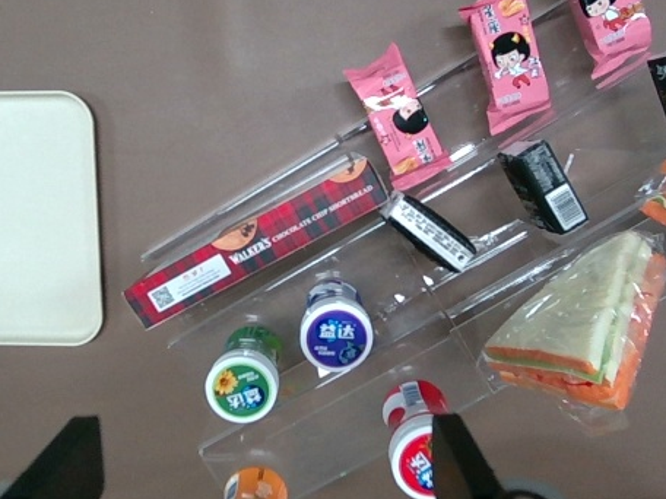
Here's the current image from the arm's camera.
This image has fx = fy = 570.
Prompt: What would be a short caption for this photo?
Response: Snacks and small bottles on clear racks

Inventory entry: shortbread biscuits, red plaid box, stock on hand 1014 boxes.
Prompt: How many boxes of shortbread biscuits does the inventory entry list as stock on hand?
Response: The entry lists 1014 boxes on hand.

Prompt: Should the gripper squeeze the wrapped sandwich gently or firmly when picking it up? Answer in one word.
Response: Gently

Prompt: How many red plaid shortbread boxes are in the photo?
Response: Just one

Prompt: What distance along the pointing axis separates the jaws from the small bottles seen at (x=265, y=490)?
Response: around 25.0 cm

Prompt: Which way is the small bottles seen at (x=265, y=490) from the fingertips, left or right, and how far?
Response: left: 2.4 cm

